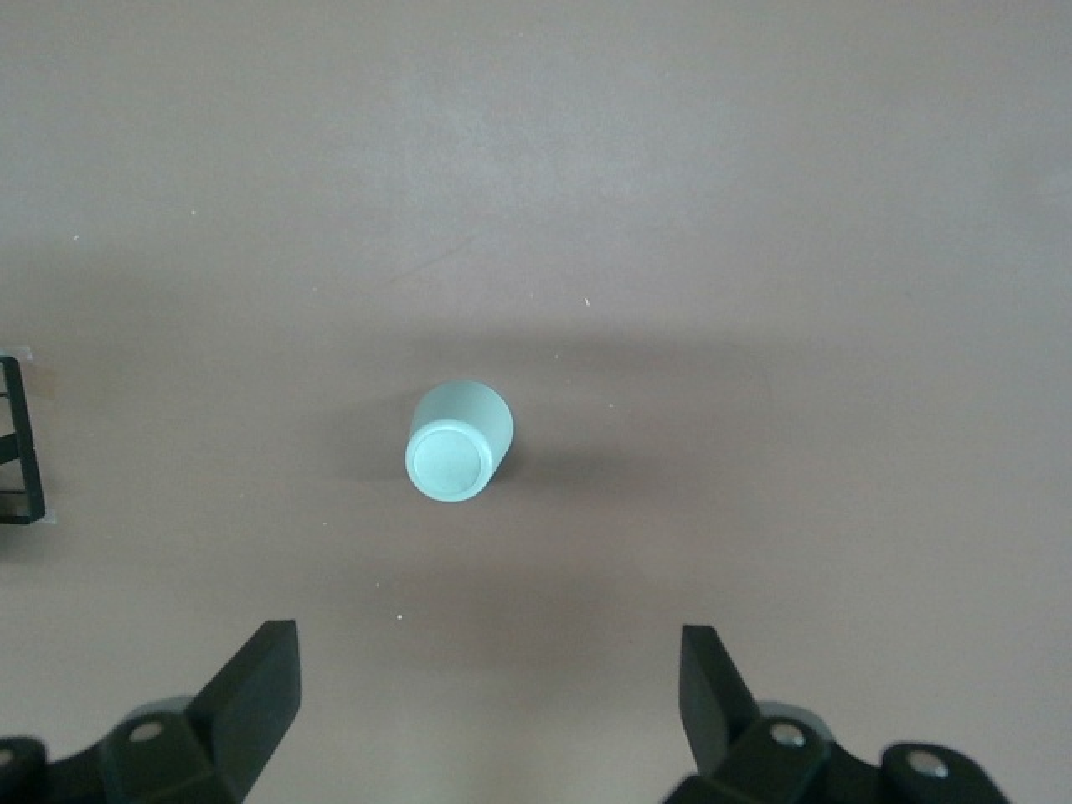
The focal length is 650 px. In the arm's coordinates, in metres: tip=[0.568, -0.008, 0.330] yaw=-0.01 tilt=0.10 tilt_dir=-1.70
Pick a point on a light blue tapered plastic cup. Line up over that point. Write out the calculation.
Light blue tapered plastic cup: at (463, 422)
Going straight down, the gripper lands at: (526, 390)
Gap right in the picture ≈ -0.038 m
Gap up in the picture ≈ -0.004 m
Picture right, in the arm's axes = (cos(yaw), sin(yaw)) = (cos(-0.01), sin(-0.01)) = (1.000, -0.010)
Picture up, in the arm's axes = (-sin(yaw), cos(yaw)) = (0.010, 1.000)
Move = gap right × picture right + gap up × picture up = -0.038 × (1.000, -0.010) + (-0.004) × (0.010, 1.000) = (-0.038, -0.004) m
Target = tip + move = (0.568, -0.008) + (-0.038, -0.004) = (0.530, -0.012) m
Distance to move = √((-0.038)² + (-0.004)²) = 0.038 m
Lined up before moving (within 0.02 m)? 0.038 ≥ 0.02, so no
